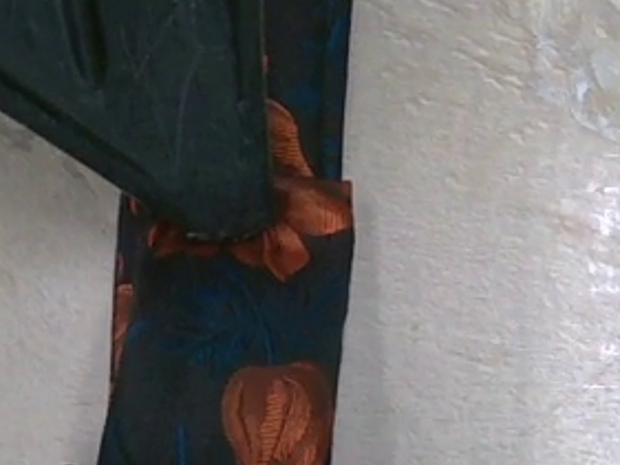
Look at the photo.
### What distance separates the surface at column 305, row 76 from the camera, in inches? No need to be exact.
about 6 inches

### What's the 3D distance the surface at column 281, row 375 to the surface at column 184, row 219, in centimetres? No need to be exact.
about 3 centimetres

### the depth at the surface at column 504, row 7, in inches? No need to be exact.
about 7 inches

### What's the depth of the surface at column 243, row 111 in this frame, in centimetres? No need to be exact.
about 13 centimetres

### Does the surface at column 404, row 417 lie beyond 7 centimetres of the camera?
yes

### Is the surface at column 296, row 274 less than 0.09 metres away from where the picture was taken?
no

